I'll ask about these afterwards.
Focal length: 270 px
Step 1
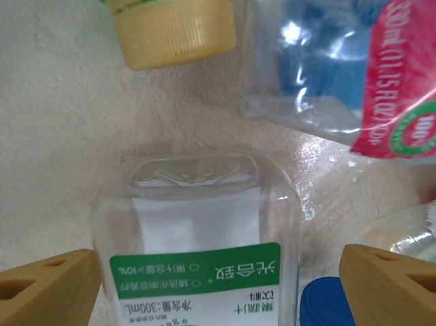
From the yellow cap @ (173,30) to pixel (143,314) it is 8 centimeters.
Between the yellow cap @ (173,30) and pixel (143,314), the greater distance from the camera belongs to pixel (143,314).
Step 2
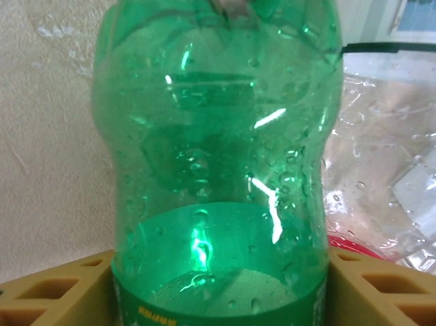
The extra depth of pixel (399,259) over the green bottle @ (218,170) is 7 centimeters.
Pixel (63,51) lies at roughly 9 centimeters from the camera.
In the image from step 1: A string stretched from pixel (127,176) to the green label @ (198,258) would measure 5 centimeters.
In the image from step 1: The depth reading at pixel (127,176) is 11 centimeters.
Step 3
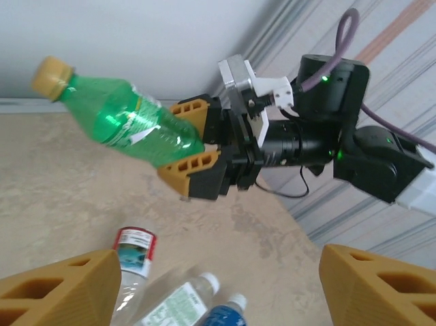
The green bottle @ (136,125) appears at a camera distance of 22 centimeters.
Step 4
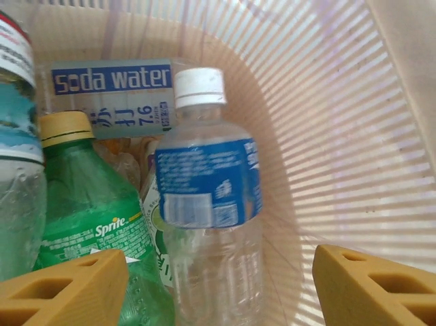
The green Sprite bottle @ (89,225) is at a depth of 14 centimeters.
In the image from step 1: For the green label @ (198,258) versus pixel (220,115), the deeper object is pixel (220,115).
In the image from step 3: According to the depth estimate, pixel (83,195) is 45 centimeters from the camera.
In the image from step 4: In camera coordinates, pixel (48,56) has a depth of 18 centimeters.
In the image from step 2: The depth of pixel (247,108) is 7 centimeters.
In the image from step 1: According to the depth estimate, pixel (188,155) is 11 centimeters from the camera.
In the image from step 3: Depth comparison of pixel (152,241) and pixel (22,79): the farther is pixel (22,79).
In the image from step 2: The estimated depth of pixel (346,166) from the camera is 12 centimeters.
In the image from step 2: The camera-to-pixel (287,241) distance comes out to 7 centimeters.
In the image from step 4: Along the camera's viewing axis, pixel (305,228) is 17 centimeters out.
